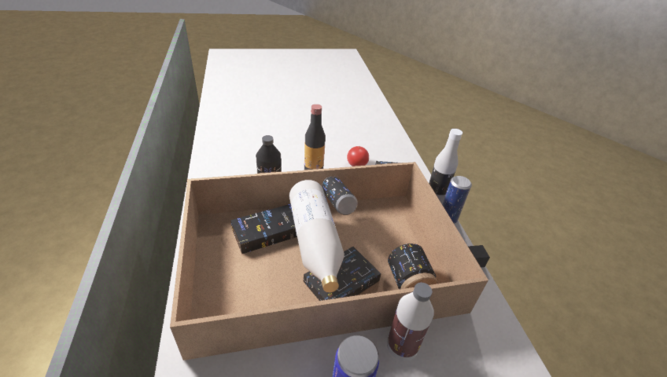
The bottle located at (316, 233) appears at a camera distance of 0.788 m.
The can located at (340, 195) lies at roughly 0.876 m from the camera.
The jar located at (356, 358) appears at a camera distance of 0.639 m.
